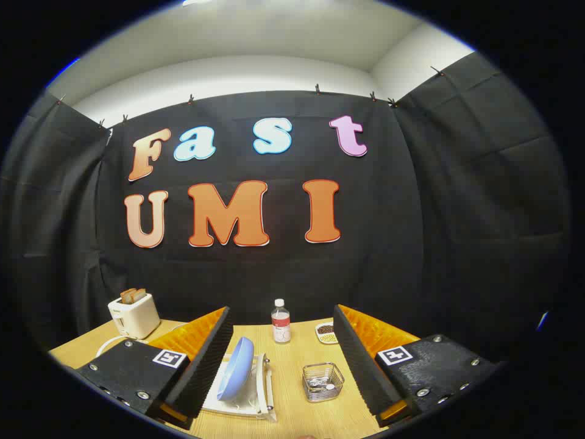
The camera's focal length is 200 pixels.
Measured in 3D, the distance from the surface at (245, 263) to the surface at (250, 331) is 12.5 inches.
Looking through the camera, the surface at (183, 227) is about 29.6 inches away.
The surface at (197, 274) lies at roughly 29.3 inches from the camera.
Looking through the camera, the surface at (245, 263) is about 30.2 inches away.
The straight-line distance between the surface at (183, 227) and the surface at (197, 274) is 9.4 inches.
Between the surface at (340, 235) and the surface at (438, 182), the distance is 22.2 inches.
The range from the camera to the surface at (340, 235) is 32.1 inches.
